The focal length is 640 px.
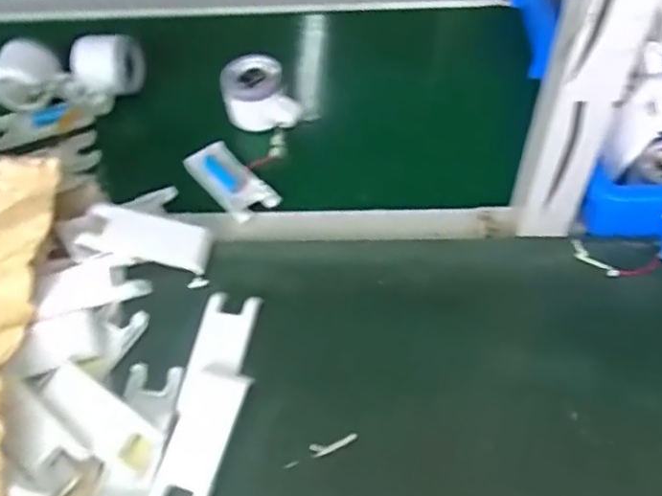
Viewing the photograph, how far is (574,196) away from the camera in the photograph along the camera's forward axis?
0.488m

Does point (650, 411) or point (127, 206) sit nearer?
point (650, 411)

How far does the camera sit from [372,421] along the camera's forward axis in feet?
1.517

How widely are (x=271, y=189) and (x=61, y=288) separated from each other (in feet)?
0.648

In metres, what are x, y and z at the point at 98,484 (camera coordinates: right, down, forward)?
(-0.162, 0.166, 0.451)

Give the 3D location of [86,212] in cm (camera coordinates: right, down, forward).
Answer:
(-20.5, -3.0, 54.4)

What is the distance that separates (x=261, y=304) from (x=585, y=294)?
0.261m

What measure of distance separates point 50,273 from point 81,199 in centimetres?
6.7

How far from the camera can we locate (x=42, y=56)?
27.53 inches

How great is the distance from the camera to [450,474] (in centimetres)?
44.7

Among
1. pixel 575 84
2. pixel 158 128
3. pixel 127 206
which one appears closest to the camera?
pixel 575 84

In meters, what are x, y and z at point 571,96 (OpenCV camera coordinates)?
(0.155, -0.098, 0.409)

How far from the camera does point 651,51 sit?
57.1 centimetres

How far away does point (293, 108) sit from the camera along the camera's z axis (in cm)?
63.7

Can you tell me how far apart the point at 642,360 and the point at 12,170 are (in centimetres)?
48.6

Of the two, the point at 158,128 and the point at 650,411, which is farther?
the point at 158,128

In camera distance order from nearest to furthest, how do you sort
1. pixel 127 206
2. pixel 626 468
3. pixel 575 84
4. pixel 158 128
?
1. pixel 575 84
2. pixel 626 468
3. pixel 127 206
4. pixel 158 128

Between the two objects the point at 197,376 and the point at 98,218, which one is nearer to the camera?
the point at 197,376

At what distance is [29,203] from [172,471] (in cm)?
22.1

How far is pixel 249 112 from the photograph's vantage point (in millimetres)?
634

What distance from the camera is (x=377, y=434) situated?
1.507 feet

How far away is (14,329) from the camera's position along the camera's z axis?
504mm

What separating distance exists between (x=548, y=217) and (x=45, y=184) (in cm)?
38.0
